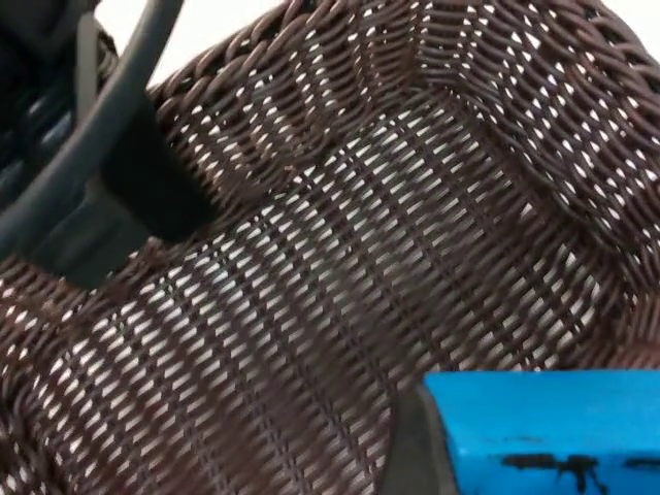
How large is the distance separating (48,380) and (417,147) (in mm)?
211

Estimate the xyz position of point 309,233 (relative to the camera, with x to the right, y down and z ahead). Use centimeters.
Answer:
(-0.9, -1.6, 31.1)

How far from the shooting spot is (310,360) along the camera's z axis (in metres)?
0.295

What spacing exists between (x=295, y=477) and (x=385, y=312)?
0.085m

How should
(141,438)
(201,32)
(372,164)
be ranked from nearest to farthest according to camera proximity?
(141,438) → (372,164) → (201,32)

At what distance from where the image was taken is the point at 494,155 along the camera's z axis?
0.314 m

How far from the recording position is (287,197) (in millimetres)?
316

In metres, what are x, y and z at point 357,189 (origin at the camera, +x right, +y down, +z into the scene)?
(0.015, -0.038, 0.315)

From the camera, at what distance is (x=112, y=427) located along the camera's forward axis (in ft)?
0.961

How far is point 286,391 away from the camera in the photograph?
0.959ft

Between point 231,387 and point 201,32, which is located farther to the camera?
point 201,32

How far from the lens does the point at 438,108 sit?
320 millimetres

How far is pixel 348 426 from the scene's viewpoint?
285mm

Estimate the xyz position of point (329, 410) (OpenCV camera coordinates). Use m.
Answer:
(0.001, 0.067, 0.288)

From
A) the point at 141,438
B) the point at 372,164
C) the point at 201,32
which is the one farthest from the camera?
the point at 201,32

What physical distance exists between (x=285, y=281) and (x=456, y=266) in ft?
0.273

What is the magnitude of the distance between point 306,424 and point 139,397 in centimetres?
8.0

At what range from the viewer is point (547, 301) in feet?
0.976

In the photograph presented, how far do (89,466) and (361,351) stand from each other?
134mm

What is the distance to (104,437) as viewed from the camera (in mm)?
292
